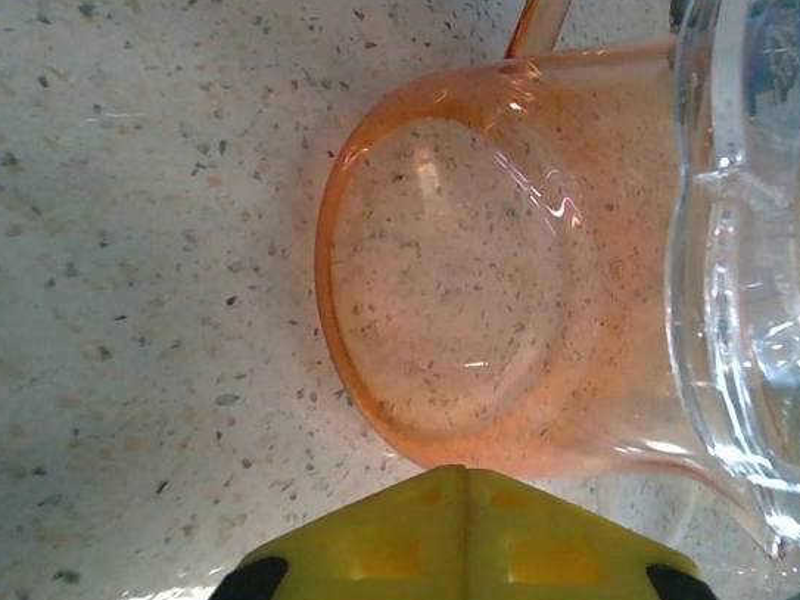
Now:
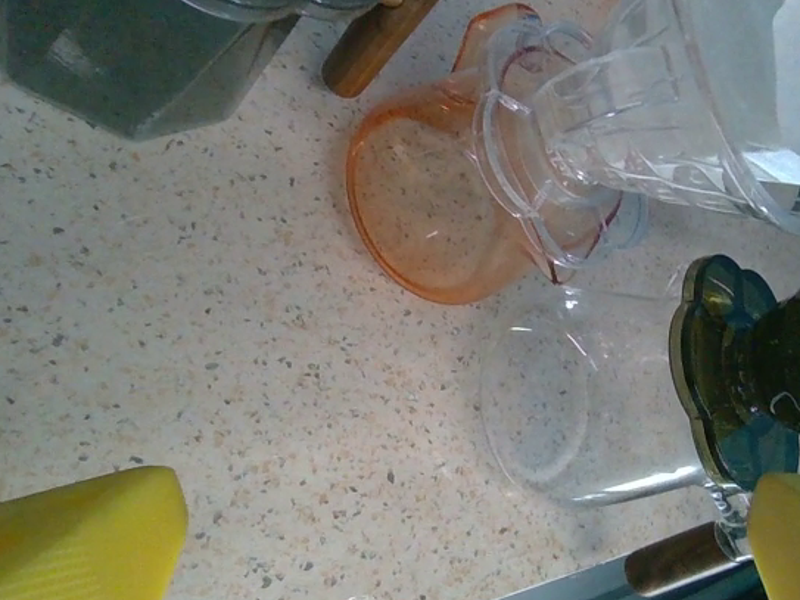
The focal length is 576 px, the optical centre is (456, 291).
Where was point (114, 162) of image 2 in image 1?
[90, 5]
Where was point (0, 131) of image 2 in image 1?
out of view
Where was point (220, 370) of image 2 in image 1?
[239, 407]
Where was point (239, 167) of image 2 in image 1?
[308, 61]
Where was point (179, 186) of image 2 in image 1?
[205, 73]
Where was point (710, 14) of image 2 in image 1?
out of view
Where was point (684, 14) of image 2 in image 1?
out of view
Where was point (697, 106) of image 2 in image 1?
out of view
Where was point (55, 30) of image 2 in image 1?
out of view
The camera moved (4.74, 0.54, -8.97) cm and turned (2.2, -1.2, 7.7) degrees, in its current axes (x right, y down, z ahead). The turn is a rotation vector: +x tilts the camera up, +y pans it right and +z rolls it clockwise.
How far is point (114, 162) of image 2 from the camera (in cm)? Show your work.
In image 1: (90, 5)
Lens distortion: small
Without the rotation = (90, 5) rotated by (-2.2, 1.2, -7.7) degrees = (80, 84)
Disparity in y = 84 − 162 = -78 px
Pixels from centre = 84 − 291 = -207 px
Depth = (focal length × move down − pixels from centre × move ahead) ÷ disparity = (576 × 0.54 − (-207) × (-8.97)) ÷ (-78) = (311.04 − 1856.79) ÷ (-78) = -1545.75 ÷ (-78) = 19.8 cm
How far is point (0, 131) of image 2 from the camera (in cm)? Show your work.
In image 1: out of view, so can't triangulate
Depth by eye ≈ 17.6 cm
